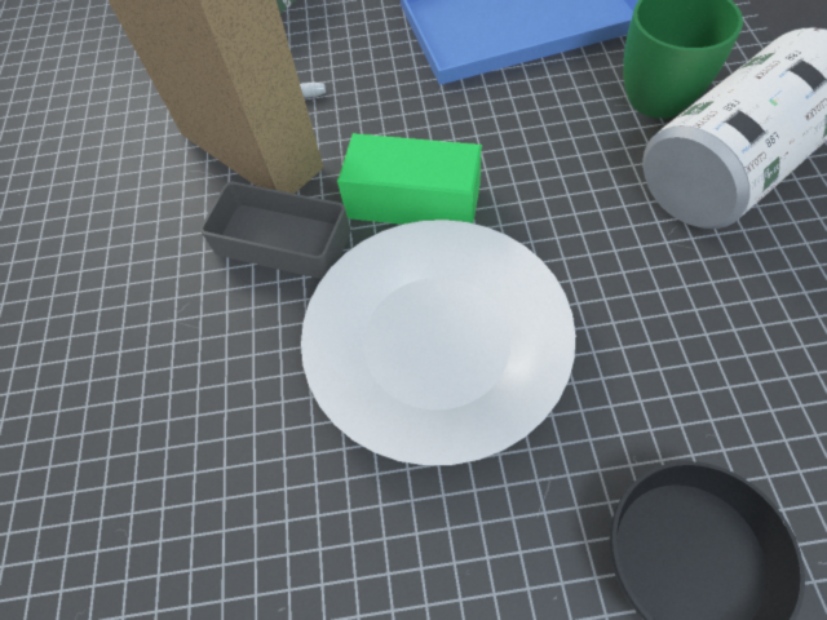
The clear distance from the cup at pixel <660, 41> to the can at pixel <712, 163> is 0.008m.
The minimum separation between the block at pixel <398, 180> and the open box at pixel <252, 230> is 0.005m.
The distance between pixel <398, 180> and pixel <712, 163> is 0.169m.
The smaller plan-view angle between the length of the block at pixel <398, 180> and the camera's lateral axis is 11 degrees.
